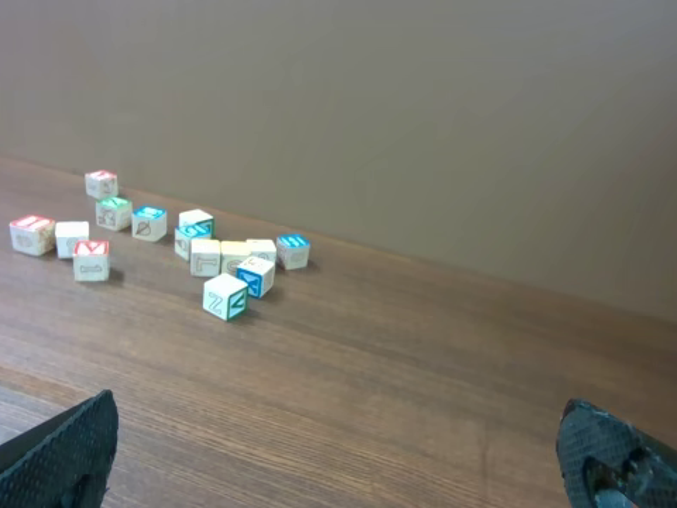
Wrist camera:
What's the range from the camera to the spot at pixel 294,350? (Unit: inches)
=> 16.2 inches
Give the depth of the spot at pixel 605,477 relative to the camera. (Unit: inches)
=> 3.1 inches
distance from camera to the spot at pixel 292,364? (Unit: inches)
=> 15.5 inches
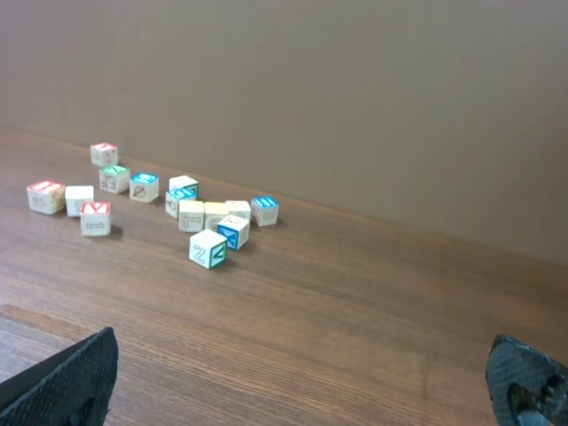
What's the range from the camera to the spot at pixel 418,45? (Unit: inches)
=> 20.4 inches
Give the depth of the spot at pixel 288,326 relative to the camera. (Unit: inches)
=> 14.7 inches
distance from camera to the spot at pixel 99,69? (Unit: inches)
=> 25.6 inches
